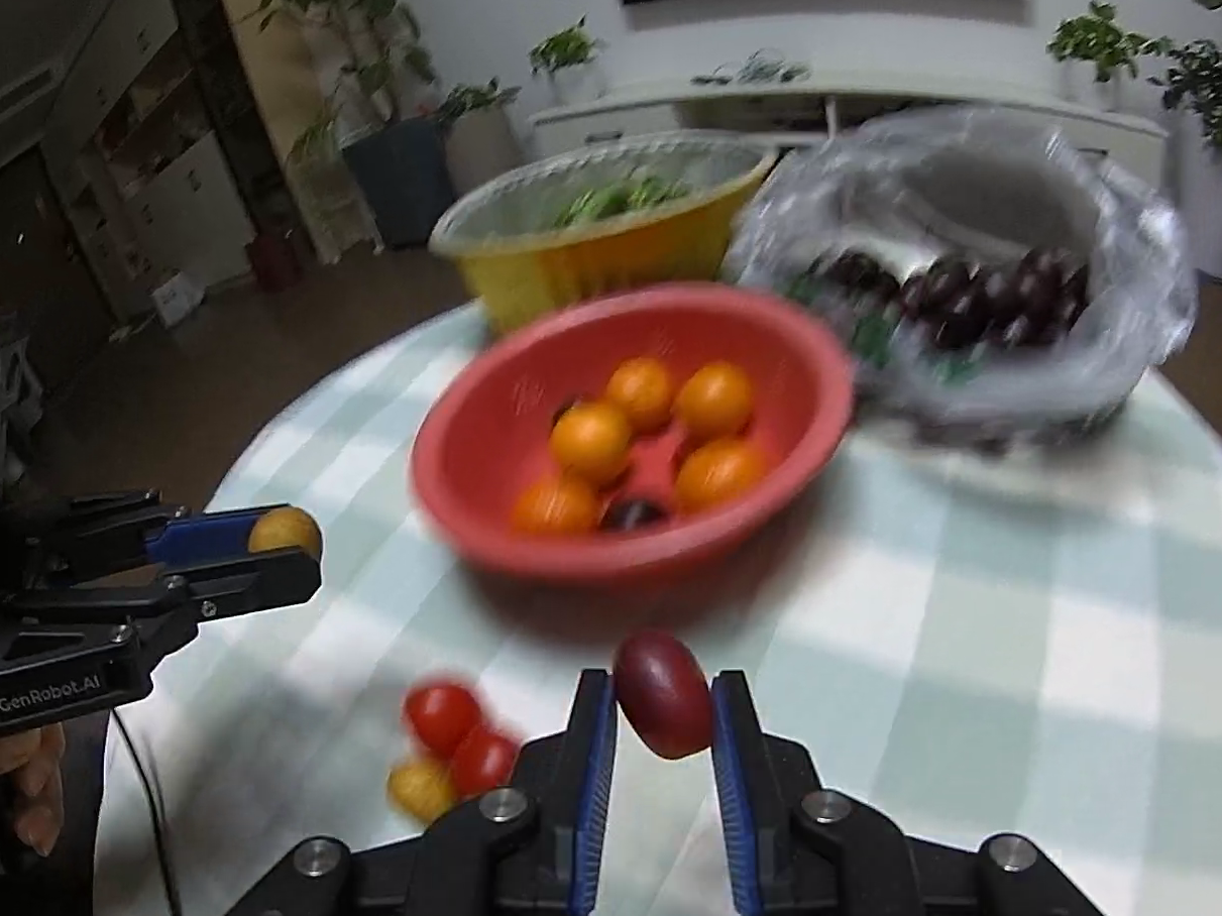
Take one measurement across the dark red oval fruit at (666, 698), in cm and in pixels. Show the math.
Real size ≈ 2.7 cm
Edges: (634, 633), (693, 753)
Size in pixels = sqrt((693 - 634)^2 + (753 - 633)^2) = 134 px
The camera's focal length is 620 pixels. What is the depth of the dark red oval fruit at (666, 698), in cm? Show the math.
Depth = focal length * real size / size in pixels = 620 * 2.7 / 134 = 12.5 cm
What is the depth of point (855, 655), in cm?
21.9
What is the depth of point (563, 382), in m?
0.331
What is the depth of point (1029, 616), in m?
0.213
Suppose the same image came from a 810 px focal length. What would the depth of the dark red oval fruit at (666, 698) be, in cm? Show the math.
Depth = focal length * real size / size in pixels = 810 * 2.7 / 134 = 16.3 cm
